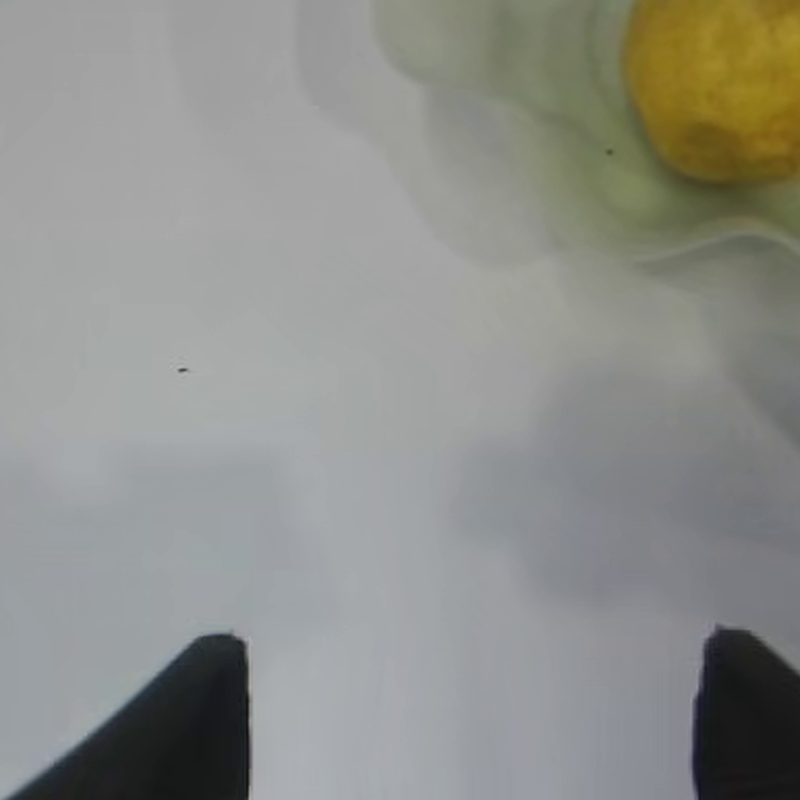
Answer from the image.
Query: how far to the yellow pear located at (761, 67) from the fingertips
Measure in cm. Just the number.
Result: 19.6
